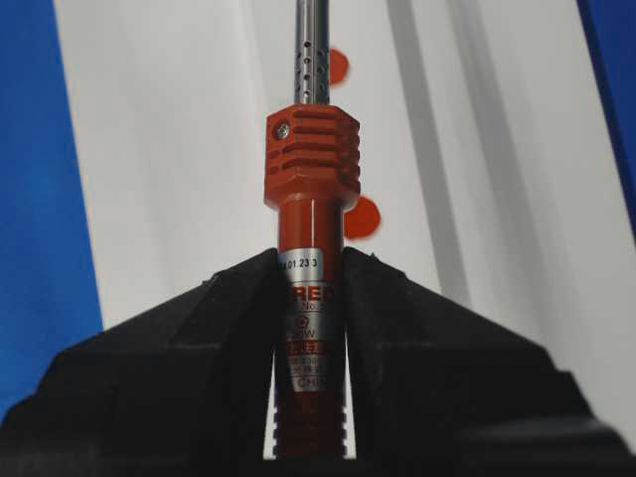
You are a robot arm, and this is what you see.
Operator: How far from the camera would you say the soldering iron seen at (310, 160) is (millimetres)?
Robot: 154
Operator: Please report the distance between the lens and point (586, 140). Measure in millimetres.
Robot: 272
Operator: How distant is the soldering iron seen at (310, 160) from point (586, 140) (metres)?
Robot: 0.167
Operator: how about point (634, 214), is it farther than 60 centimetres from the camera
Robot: no
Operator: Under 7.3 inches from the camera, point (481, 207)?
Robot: no
